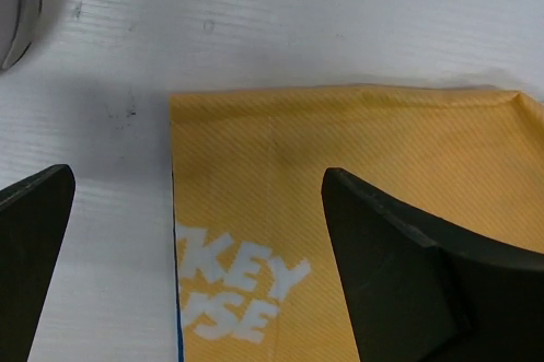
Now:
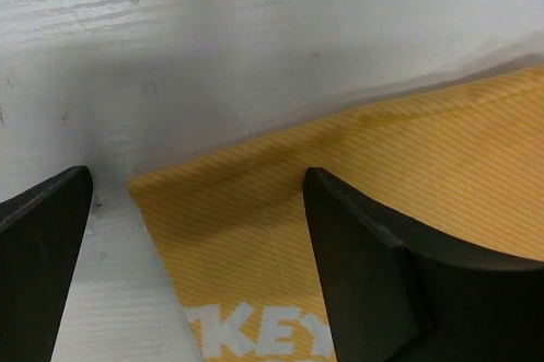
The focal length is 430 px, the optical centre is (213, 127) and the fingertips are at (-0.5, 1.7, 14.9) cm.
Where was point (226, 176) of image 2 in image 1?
[250, 114]
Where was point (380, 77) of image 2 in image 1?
[384, 68]
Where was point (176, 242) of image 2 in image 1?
[191, 161]
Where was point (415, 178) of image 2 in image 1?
[387, 159]
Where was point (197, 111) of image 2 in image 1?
[242, 54]
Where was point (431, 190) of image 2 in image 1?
[396, 172]
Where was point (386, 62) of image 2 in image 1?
[391, 58]
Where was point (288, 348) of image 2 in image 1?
[251, 285]
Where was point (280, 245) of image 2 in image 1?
[273, 188]
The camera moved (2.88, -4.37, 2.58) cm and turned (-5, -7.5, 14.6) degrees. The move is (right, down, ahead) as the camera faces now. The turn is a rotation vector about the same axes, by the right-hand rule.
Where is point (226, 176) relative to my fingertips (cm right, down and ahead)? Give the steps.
Same point in image 1: (250, 114)
Lens distortion: small
Without the rotation = (250, 114) rotated by (5, 7.5, -14.6) degrees = (298, 60)
Shift in y = 60 - 176 = -116 px
Pixels from centre = 60 - 127 = -67 px
Depth = (focal length * move down - pixels from centre * move ahead) / shift = (430 * (-4.37) - (-67) * 2.58) / (-116) = (-1879.1 - (-172.86)) / (-116) = -1706.24 / (-116) = 14.7 cm
Right of the camera = (x - centre x) * depth / focal length = (226 - 213) * 14.7 / 430 = 0.4 cm
Down from the camera = (y - centre y) * depth / focal length = (176 - 127) * 14.7 / 430 = 1.7 cm
From the fingertips = (right, down, depth) - fingertips = (0.4, 1.7, 14.7) - (-0.5, 1.7, 14.9) = (0.9, 0.0, -0.2) cm
Would the fingertips close on that exact spot? yes
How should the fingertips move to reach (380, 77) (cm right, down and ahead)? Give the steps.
Same point in image 1: (384, 68)
Lens distortion: small
Without the rotation = (384, 68) rotated by (5, 7.5, -14.6) degrees = (429, -28)
Shift in y = -28 - 77 = -105 px
Pixels from centre = -28 - 127 = -155 px
Depth = (focal length * move down - pixels from centre * move ahead) / shift = (430 * (-4.37) - (-155) * 2.58) / (-105) = (-1879.1 - (-399.9)) / (-105) = -1479.2 / (-105) = 14.1 cm
Right of the camera = (x - centre x) * depth / focal length = (380 - 213) * 14.1 / 430 = 5.5 cm
Down from the camera = (y - centre y) * depth / focal length = (77 - 127) * 14.1 / 430 = -1.6 cm
From the fingertips = (right, down, depth) - fingertips = (5.5, -1.6, 14.1) - (-0.5, 1.7, 14.9) = (6.0, -3.3, -0.8) cm
Would the fingertips close on that exact spot? no
